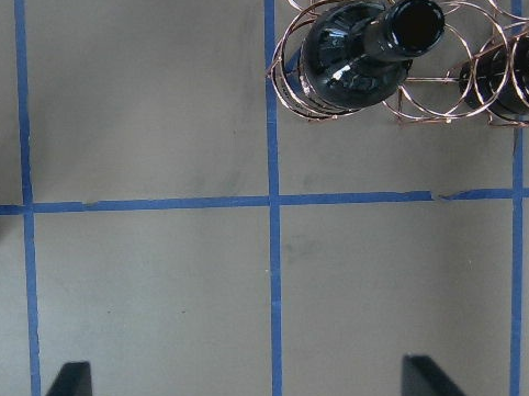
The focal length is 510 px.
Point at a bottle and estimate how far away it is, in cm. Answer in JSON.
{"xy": [360, 47], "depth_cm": 29.2}
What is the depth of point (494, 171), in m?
0.493
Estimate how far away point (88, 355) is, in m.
0.513
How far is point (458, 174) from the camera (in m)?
0.494
